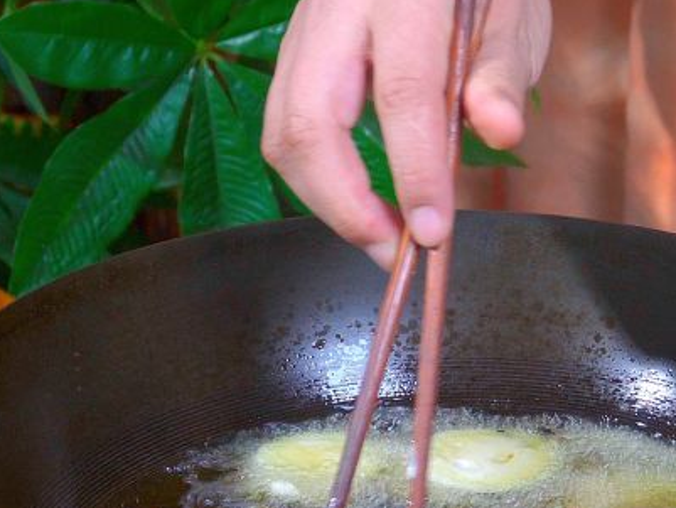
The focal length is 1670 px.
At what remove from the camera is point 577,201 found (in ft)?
5.99

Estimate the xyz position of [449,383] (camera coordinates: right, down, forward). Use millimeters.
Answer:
(72, 84, 1071)

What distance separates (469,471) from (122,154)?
2.30ft

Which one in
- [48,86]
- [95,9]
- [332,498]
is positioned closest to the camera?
[332,498]

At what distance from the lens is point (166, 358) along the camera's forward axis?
3.40 feet

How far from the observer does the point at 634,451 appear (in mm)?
983

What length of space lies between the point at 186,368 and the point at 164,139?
555 mm

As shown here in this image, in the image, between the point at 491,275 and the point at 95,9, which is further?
the point at 95,9

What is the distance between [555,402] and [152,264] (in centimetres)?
27

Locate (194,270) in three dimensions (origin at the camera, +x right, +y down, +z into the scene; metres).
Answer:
(-0.09, 0.01, 1.04)

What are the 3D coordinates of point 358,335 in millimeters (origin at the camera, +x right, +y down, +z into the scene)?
(13, 53, 1092)

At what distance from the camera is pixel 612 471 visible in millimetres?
962

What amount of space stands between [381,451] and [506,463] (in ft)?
0.25

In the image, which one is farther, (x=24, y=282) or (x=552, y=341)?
(x=24, y=282)

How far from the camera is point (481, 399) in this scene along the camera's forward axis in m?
1.06

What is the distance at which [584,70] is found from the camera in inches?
69.9

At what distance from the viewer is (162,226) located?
245 cm

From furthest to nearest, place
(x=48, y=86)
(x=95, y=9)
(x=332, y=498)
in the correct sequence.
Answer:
(x=48, y=86) > (x=95, y=9) > (x=332, y=498)

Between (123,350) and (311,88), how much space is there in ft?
0.82

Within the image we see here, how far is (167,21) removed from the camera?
1.69m

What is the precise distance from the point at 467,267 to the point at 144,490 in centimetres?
26

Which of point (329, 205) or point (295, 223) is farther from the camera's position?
point (295, 223)

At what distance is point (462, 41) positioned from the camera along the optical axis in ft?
2.70
